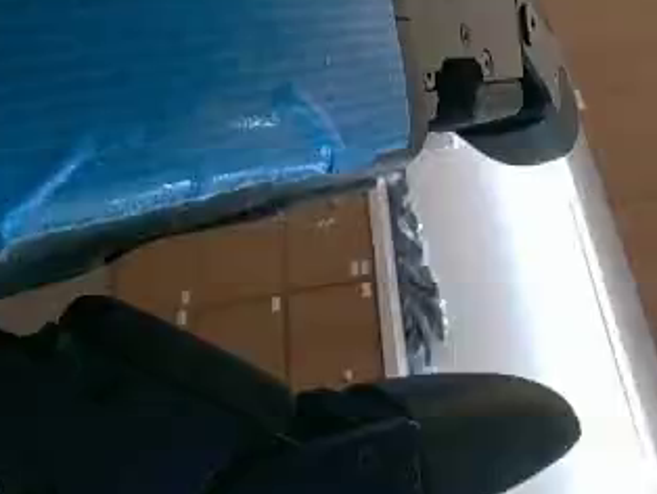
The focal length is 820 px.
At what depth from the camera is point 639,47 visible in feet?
9.403

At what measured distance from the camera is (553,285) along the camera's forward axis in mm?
2596

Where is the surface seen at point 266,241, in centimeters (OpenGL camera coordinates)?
(-17.6, 1.0, -250.0)

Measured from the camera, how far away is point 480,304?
2609 millimetres

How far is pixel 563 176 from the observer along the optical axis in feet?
9.383

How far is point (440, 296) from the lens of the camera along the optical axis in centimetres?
265.7

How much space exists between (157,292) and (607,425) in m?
1.348

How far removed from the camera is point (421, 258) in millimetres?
2724

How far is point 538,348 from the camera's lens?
245.6 cm

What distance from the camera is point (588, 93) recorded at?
9.060ft

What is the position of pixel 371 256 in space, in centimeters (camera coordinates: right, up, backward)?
(12.8, -3.0, -240.1)

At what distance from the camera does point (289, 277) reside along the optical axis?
239.7 cm

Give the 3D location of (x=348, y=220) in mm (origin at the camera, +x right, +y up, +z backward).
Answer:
(65, 74, -2507)
